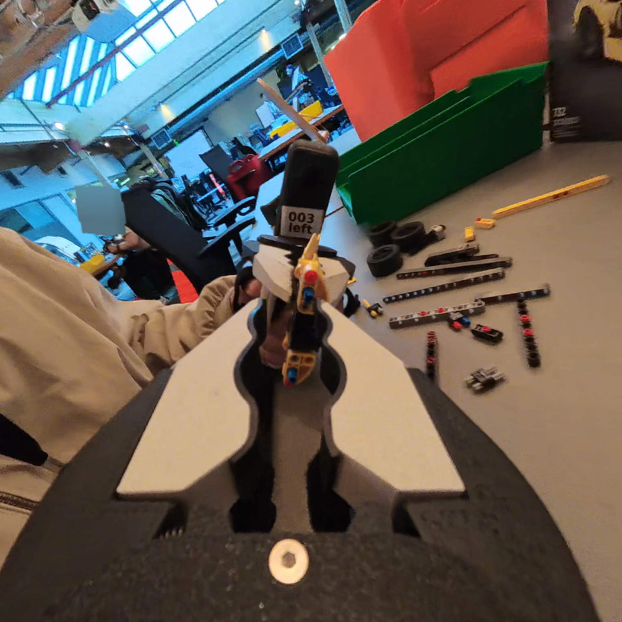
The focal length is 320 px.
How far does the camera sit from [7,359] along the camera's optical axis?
252mm

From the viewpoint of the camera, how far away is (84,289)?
34.5 centimetres

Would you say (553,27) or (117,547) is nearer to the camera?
(117,547)

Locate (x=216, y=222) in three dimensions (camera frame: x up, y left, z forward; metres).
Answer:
(0.425, 0.471, 1.615)

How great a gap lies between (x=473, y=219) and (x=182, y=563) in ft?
1.580

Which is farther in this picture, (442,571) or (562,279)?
(562,279)

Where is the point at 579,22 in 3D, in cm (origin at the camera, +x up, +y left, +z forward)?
(32.0, -29.8, 40.9)

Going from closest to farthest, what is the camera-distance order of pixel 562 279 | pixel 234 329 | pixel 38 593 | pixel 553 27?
pixel 38 593 → pixel 234 329 → pixel 562 279 → pixel 553 27

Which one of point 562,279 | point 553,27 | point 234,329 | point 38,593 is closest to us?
point 38,593

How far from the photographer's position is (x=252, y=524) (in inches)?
8.37

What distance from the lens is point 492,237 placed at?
0.389 meters

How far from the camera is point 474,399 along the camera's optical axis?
0.766 feet

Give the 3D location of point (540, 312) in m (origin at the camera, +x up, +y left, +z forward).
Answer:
(-0.003, -0.182, 0.271)

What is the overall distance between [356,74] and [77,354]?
2.700 feet

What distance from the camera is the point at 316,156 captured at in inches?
11.17

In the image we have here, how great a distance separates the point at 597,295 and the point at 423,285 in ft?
0.491

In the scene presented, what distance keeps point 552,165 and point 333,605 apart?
0.565m

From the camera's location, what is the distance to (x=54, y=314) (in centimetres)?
29.5

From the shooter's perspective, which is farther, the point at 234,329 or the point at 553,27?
the point at 553,27

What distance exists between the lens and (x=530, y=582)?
4.9 centimetres

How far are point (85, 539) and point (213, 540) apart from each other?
0.077ft

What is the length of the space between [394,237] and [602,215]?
207 millimetres

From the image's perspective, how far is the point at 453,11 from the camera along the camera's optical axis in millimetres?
604
